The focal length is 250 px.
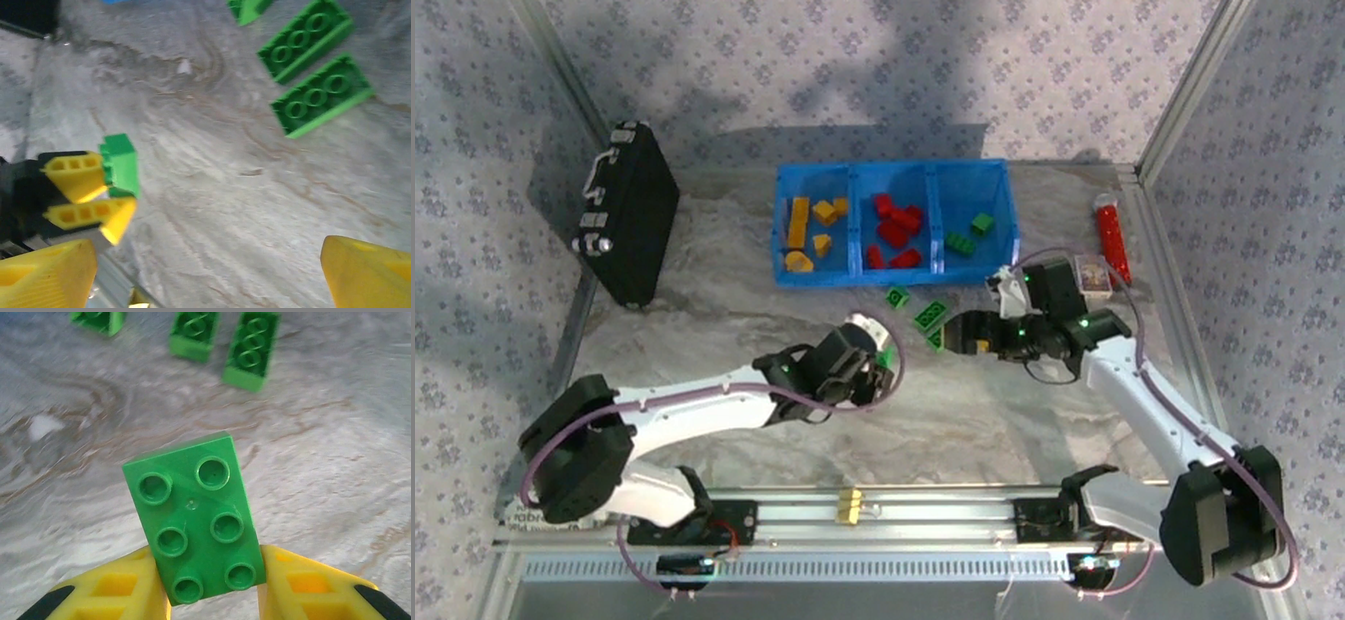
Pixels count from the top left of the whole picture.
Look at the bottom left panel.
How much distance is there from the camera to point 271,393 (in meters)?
0.209

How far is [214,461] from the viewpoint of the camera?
7.0cm

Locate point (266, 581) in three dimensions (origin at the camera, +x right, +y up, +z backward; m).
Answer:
(0.017, -0.033, -0.073)

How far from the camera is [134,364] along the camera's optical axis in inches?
7.70

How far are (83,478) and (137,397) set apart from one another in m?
0.071

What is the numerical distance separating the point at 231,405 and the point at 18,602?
0.190m

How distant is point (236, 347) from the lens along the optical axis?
0.627 feet

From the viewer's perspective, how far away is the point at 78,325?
19.6cm

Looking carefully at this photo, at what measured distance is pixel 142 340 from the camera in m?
0.201

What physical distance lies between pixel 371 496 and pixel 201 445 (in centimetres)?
18.9

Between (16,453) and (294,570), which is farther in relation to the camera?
(16,453)

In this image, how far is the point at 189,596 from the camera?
7.4cm

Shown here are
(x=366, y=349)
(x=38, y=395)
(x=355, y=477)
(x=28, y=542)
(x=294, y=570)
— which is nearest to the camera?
(x=294, y=570)

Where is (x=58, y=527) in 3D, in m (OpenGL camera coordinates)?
(-0.096, -0.039, -0.160)

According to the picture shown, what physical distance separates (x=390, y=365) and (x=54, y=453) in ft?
0.981

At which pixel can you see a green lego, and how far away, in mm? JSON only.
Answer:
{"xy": [196, 524], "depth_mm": 72}

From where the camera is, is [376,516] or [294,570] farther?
[376,516]

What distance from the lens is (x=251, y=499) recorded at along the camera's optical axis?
18.5cm
